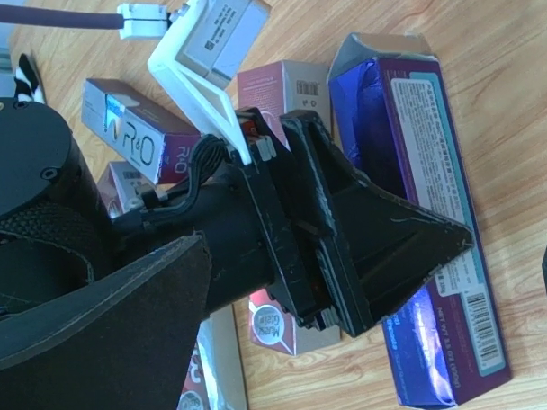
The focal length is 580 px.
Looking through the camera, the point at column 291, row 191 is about 10.0 in away.
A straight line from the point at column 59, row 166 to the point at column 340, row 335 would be 10.7 in long.
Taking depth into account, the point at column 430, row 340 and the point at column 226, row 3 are 7.3 in apart.
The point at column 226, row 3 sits 9.4 in from the camera.
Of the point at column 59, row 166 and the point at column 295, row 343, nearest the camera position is the point at column 59, row 166.
